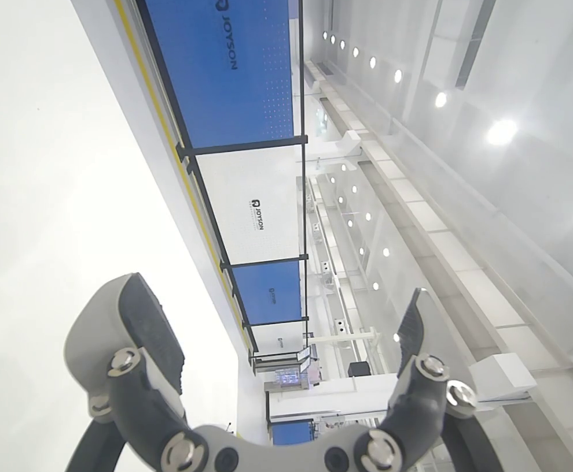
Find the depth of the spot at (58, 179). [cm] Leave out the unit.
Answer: 26.2
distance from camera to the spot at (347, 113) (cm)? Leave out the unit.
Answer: 667.0
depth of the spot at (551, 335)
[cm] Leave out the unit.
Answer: 280.0
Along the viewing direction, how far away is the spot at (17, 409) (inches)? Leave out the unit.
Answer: 6.7
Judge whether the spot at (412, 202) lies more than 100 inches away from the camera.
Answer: yes
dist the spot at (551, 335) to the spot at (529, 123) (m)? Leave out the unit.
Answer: 2.329
